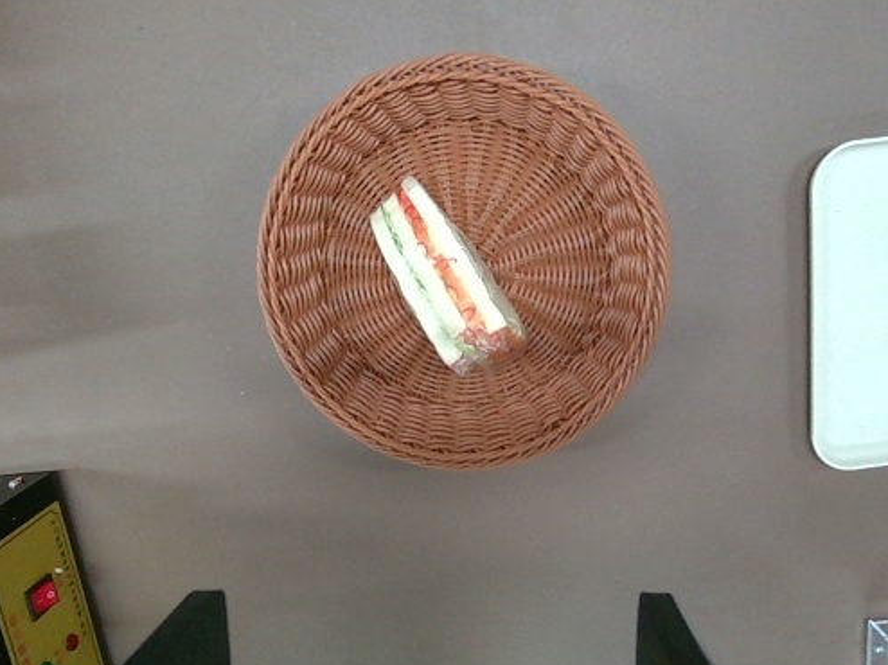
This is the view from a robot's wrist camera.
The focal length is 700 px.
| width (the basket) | 29.1cm |
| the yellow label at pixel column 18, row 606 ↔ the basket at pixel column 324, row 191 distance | 38.9cm |
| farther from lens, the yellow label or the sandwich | The yellow label |
